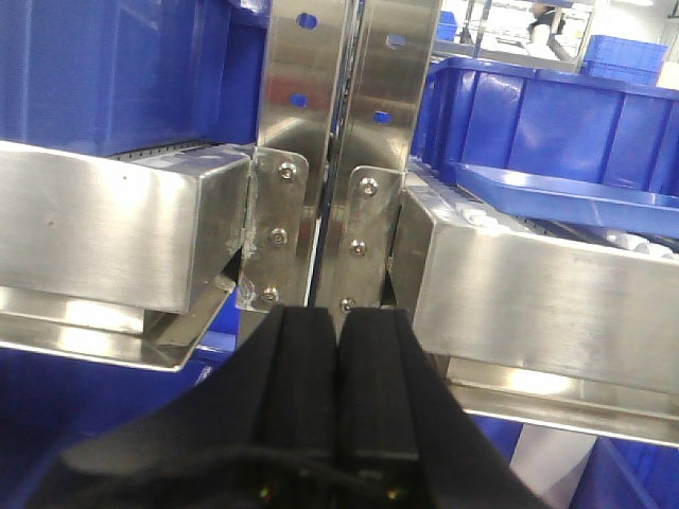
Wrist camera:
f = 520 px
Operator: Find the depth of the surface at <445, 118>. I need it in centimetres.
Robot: 75.8 cm
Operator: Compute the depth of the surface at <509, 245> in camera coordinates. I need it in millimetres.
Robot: 246 mm
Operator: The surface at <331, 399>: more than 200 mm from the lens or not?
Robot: no
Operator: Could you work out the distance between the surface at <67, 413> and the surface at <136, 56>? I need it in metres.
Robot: 0.665 m
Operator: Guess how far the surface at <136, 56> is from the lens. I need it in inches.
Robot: 16.9 in
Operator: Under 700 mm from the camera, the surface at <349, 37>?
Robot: yes
